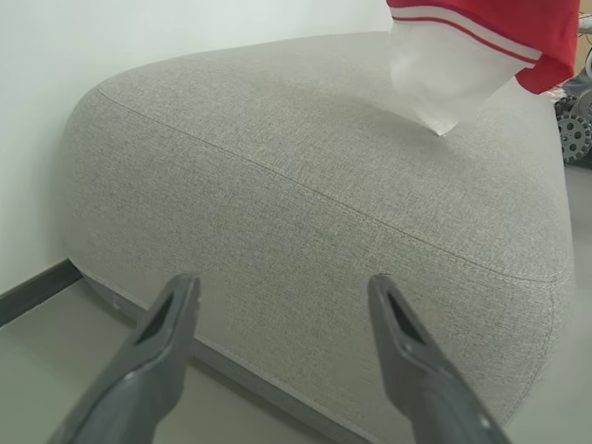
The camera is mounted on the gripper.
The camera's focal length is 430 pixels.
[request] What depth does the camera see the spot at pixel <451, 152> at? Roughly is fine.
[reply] 432 mm.
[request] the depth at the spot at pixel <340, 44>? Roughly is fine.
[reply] 739 mm.
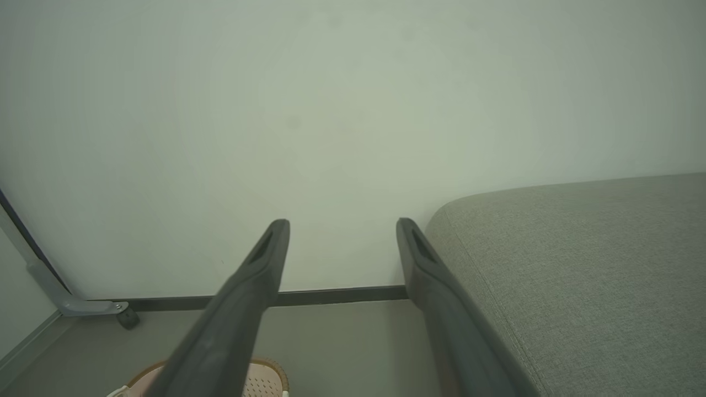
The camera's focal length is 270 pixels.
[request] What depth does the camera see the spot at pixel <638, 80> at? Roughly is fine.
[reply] 425 mm.
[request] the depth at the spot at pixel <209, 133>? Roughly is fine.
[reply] 516 mm.
